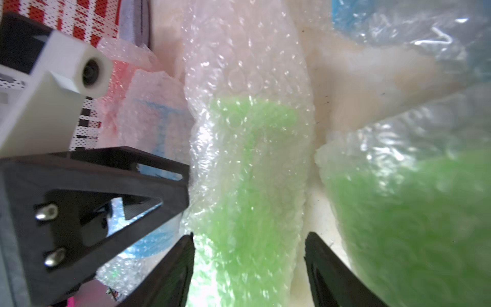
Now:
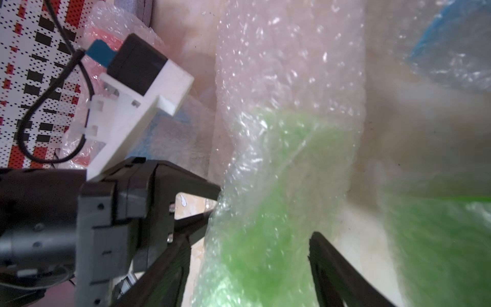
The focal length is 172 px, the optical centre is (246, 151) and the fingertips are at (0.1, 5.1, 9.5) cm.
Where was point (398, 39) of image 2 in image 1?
[317, 12]
